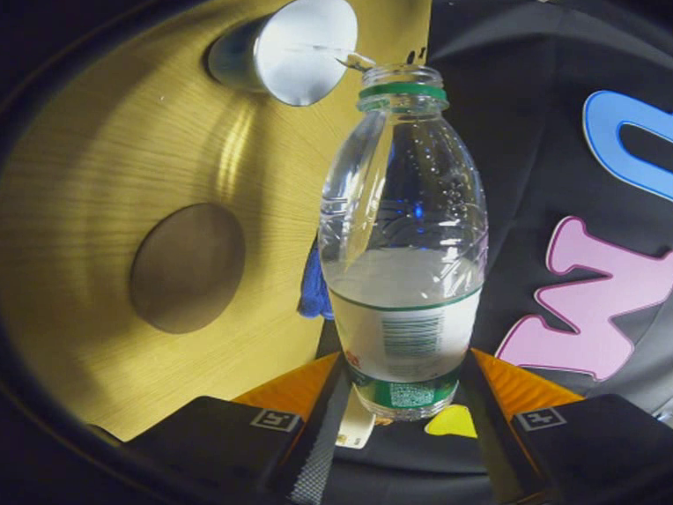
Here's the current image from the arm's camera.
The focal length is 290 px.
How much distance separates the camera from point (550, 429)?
Roughly 5 cm

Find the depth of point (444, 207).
Roughly 8 cm

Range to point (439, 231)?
Roughly 8 cm

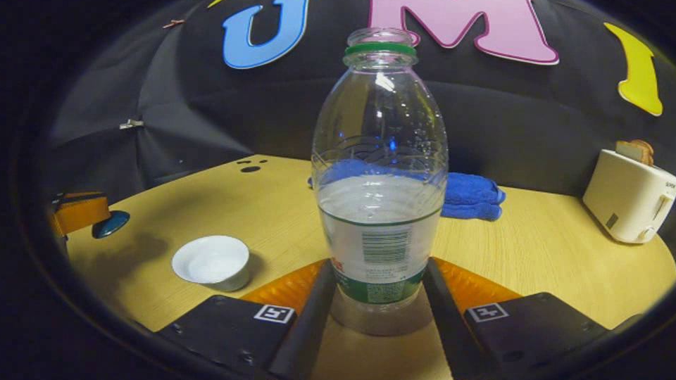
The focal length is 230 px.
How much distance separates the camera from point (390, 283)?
Roughly 11 cm

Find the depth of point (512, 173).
Roughly 44 cm

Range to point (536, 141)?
Roughly 37 cm

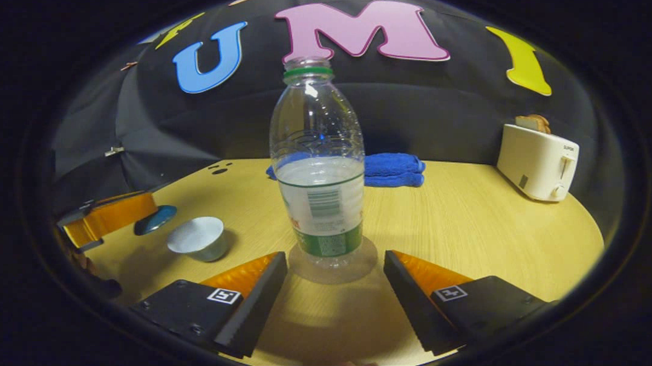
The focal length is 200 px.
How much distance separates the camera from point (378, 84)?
Roughly 46 cm

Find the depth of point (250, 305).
Roughly 7 cm

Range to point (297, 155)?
Roughly 13 cm

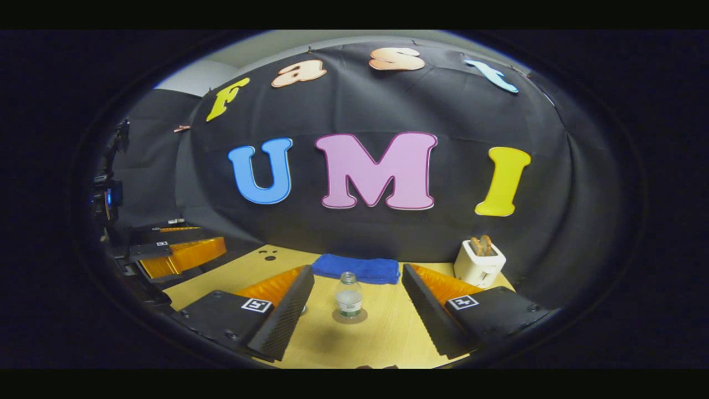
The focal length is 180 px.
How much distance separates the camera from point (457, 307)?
Roughly 7 cm

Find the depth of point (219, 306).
Roughly 6 cm

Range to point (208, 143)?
Roughly 67 cm

